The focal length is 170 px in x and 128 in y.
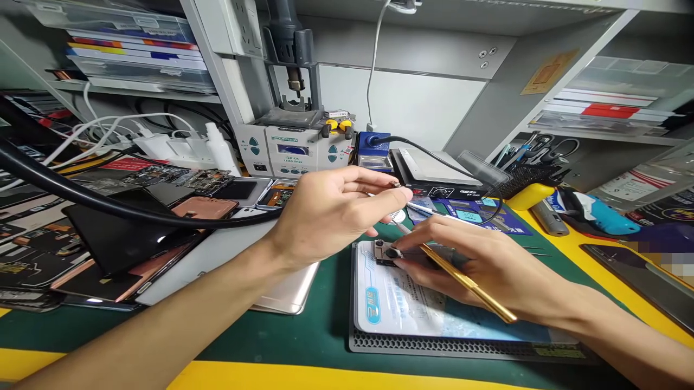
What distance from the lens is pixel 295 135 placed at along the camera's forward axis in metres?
0.27

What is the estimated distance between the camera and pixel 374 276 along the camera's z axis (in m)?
0.17

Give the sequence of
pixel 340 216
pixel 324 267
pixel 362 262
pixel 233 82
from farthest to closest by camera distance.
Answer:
pixel 233 82 > pixel 324 267 > pixel 362 262 > pixel 340 216

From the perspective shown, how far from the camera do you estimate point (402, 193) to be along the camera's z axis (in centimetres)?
13.2

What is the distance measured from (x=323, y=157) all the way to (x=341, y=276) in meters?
0.23

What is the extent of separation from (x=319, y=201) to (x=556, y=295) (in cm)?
18.3

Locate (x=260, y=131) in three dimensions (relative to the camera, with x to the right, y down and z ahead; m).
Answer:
(-0.133, -0.134, 0.275)

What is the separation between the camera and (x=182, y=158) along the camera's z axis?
37.1 centimetres

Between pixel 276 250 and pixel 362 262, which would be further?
pixel 362 262

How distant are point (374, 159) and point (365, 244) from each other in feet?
0.85

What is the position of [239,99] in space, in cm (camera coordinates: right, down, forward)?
(-19.4, -23.5, 32.2)

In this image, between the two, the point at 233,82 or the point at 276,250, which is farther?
the point at 233,82

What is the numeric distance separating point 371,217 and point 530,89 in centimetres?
43.0

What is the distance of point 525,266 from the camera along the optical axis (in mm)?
121

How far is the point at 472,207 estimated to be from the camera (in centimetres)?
33.6

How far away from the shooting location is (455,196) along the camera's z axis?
1.135 feet

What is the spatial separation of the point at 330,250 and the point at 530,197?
427mm

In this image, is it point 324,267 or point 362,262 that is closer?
point 362,262

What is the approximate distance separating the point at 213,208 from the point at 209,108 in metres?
0.33

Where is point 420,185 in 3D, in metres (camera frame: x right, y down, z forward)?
(0.145, -0.024, 0.329)

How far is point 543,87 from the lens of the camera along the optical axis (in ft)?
0.90

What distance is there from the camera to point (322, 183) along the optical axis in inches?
4.87

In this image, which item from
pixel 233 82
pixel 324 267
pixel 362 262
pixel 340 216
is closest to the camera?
pixel 340 216
